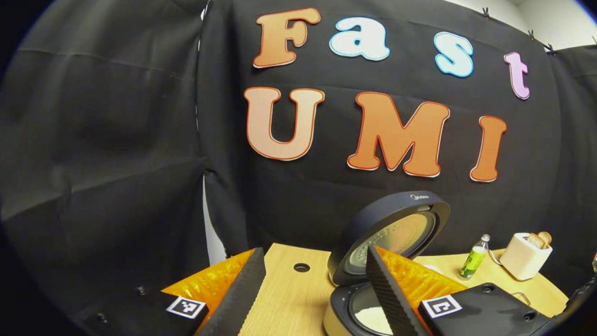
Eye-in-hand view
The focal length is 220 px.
distance camera point (458, 108)
In inches, please. Answer: 25.1
What is the depth value of point (387, 108), in inches? Answer: 27.4
From point (376, 203), how far is point (458, 108), in inches? Answer: 26.4
Estimate the distance between the camera and point (409, 134). In inches, please. Answer: 27.4
Estimate the distance between the camera and point (308, 3). In inches, please. Answer: 26.8
How far from the camera would you say point (140, 125) is, in inches? Answer: 22.3
From where the camera sits, does point (159, 80) lie nearer than point (376, 203)? (Y/N) Answer: N.
If you measured straight from point (387, 108) to point (409, 134) with a ruler, what would you get, in inches? Answer: 5.1
